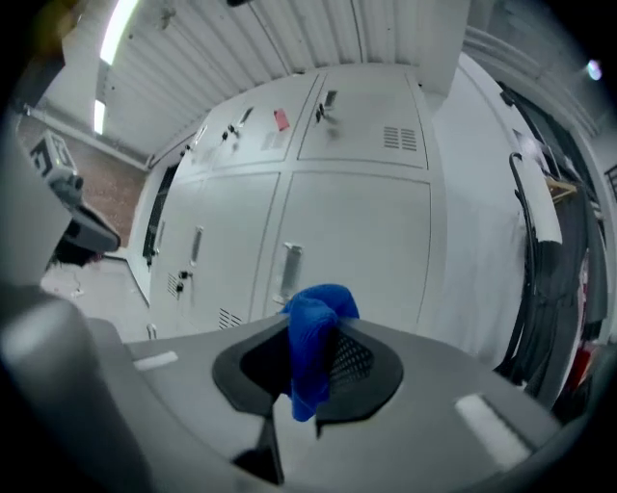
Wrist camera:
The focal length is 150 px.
[INFO] depth reading for the spot at (285,212): 26.4 centimetres
[INFO] depth reading for the spot at (345,171): 24.3 centimetres
[INFO] depth reading for the locker door seen at (357,240): 22.1 centimetres
[INFO] depth reading for the spot at (381,194): 22.0 centimetres
